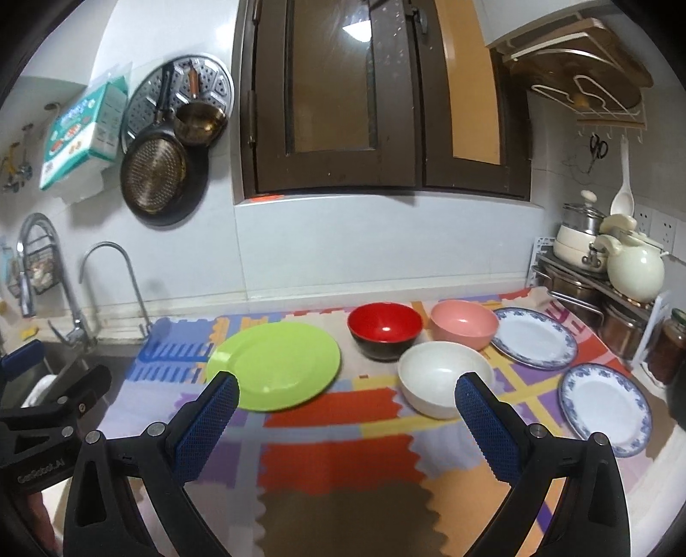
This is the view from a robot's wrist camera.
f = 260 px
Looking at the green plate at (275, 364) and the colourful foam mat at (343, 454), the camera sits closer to the colourful foam mat.
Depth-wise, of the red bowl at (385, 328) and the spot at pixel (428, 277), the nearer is the red bowl at (385, 328).
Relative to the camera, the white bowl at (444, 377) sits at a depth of 35.7 cm.
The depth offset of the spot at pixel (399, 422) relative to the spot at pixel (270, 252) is -21.6 cm.
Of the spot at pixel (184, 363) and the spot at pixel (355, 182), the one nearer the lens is the spot at pixel (184, 363).
